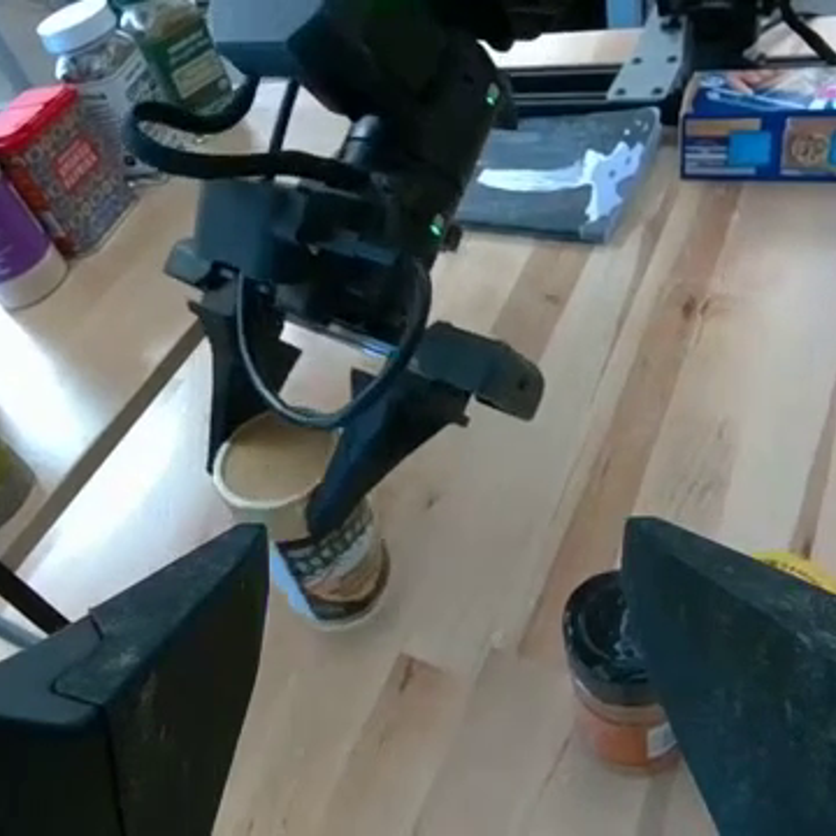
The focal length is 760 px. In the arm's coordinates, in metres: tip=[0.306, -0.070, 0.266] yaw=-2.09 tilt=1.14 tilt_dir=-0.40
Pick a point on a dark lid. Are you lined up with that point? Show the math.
Dark lid: at (607, 665)
Where the gripper would land if it went straight down: below the image
Error right in the image ≈ 0.033 m
Error up in the image ≈ 0.061 m
Image right, in the arm's axes = (cos(yaw), sin(yaw)) = (cos(-2.09), sin(-2.09)) = (-0.496, -0.868)
Image up, in the arm's axes = (-sin(yaw), cos(yaw)) = (0.868, -0.496)
Move = error right × image right + error up × image up = 0.033 × (-0.496, -0.868) + 0.061 × (0.868, -0.496) = (0.037, -0.059) m
Goal = tip + move = (0.306, -0.070) + (0.037, -0.059) = (0.343, -0.129) m
Distance to move = √(0.037² + (-0.059)²) = 0.070 m
Lined up (within 0.02 m)? 0.070 ≥ 0.02, so no
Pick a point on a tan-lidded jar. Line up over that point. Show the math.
Tan-lidded jar: at (328, 565)
Where the gripper would land if it went straight down: below the image
Error right in the image ≈ -0.076 m
Error up in the image ≈ 0.131 m
Image right, in the arm's axes = (cos(yaw), sin(yaw)) = (cos(-2.09), sin(-2.09)) = (-0.496, -0.868)
Image up, in the arm's axes = (-sin(yaw), cos(yaw)) = (0.868, -0.496)
Move = error right × image right + error up × image up = -0.076 × (-0.496, -0.868) + 0.131 × (0.868, -0.496) = (0.151, 0.001) m
Goal = tip + move = (0.306, -0.070) + (0.151, 0.001) = (0.457, -0.069) m
Distance to move = √(0.151² + 0.001²) = 0.151 m
Already lined up (within 0.02 m)? 0.151 ≥ 0.02, so no
